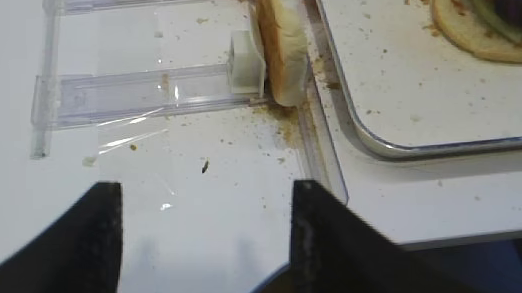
From the camera, how far is the tray at (382, 147)?
(a) 0.293 m
(b) 0.507 m
(c) 0.879 m
a
Say whether the arm needs to shift left or right to align with the tray at (382, 147).
(a) right
(b) left
a
